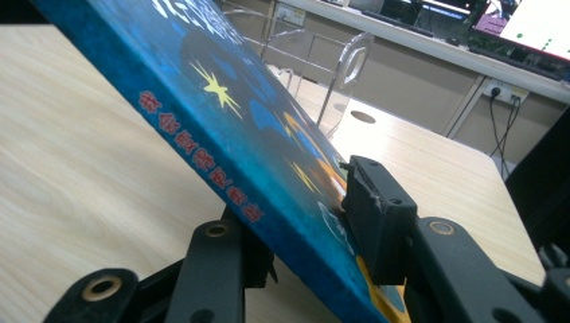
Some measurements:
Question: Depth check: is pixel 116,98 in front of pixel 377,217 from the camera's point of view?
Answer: no

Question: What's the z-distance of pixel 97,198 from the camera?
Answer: 23.2cm

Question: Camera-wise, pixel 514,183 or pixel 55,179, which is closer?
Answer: pixel 55,179

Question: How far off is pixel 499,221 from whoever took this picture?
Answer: 36.9cm

